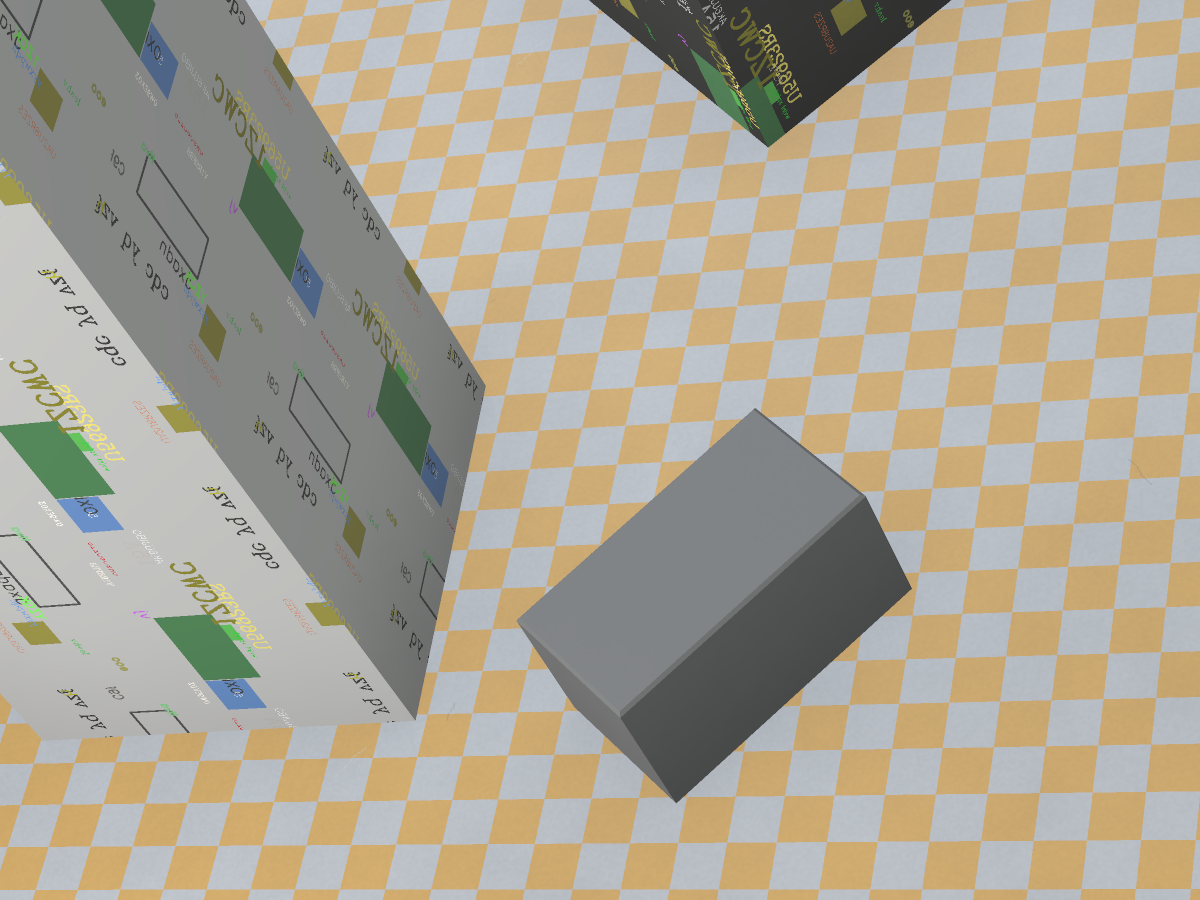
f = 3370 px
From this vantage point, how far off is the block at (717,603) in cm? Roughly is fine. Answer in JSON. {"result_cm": 53}
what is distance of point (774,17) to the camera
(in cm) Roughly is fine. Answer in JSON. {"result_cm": 60}
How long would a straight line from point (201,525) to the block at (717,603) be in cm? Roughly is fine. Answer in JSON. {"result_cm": 8}
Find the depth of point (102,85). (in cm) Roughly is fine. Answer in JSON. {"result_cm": 49}
